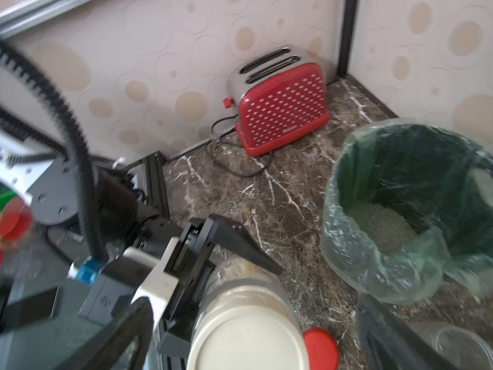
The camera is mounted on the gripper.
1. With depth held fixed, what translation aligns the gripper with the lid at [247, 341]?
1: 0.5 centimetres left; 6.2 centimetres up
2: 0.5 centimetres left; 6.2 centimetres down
2: 0.5 centimetres left; 6.2 centimetres down
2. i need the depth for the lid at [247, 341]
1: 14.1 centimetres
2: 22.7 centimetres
1: 14.1 centimetres
